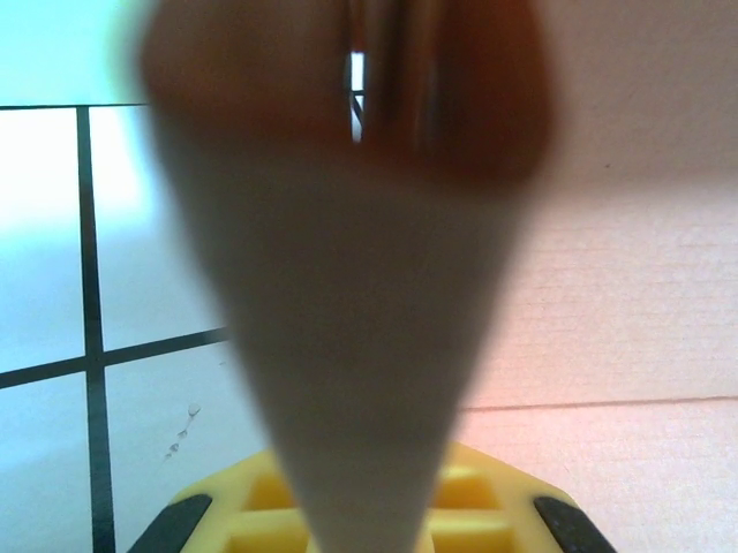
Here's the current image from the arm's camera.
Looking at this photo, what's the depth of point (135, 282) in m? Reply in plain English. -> The estimated depth of point (135, 282) from the camera is 0.123 m.
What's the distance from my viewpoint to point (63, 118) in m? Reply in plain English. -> The distance between the camera and point (63, 118) comes out to 0.152 m.
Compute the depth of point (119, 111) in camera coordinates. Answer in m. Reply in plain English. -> The distance between the lens and point (119, 111) is 0.159 m.
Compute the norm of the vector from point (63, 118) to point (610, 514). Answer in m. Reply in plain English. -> A straight line from point (63, 118) to point (610, 514) would be 0.201 m long.
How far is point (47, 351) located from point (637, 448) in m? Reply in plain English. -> The 3D distance between point (47, 351) and point (637, 448) comes to 0.151 m.
